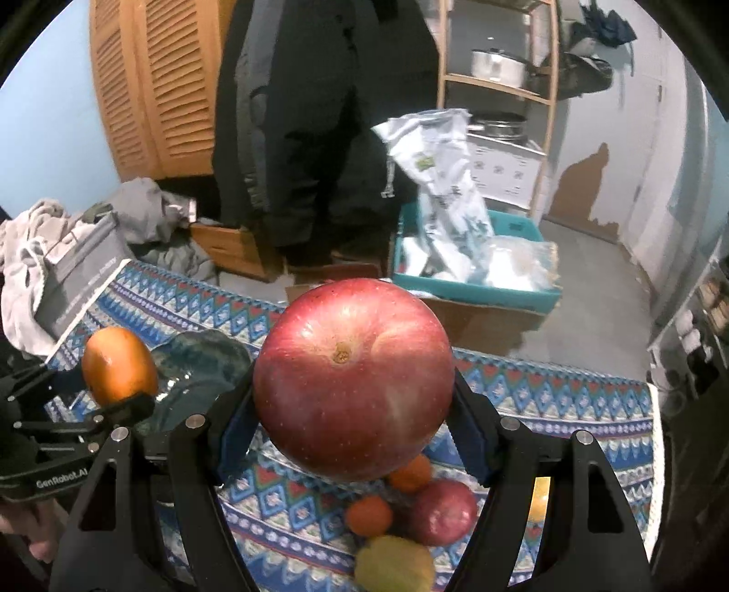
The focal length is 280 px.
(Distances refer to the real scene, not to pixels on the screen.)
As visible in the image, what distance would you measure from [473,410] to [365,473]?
40 millimetres

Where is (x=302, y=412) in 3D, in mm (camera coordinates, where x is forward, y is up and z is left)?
(77, -35, 15)

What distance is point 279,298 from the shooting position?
36.95 inches

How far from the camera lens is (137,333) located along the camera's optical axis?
0.402 meters

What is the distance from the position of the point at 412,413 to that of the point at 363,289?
0.045m

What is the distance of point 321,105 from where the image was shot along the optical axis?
43.4cm

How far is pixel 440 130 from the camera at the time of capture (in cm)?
46.9

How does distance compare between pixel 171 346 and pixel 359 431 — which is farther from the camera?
pixel 171 346

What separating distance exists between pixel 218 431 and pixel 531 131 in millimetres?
937

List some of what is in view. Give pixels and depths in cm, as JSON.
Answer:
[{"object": "plate", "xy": [201, 369], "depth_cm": 34.7}, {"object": "wooden shelf", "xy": [478, 80], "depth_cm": 47.8}, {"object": "big red apple", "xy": [353, 378], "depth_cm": 7.8}]

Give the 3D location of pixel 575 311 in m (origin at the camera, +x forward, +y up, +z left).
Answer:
(0.857, -0.068, -0.884)

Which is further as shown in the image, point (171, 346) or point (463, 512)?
point (171, 346)

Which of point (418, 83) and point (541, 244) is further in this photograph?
point (418, 83)

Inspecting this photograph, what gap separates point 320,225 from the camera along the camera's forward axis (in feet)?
2.194

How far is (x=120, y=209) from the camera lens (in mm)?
623

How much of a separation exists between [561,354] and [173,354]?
104.6 centimetres

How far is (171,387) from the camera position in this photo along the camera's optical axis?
33.0 centimetres

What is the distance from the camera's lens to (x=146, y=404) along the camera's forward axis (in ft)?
0.448
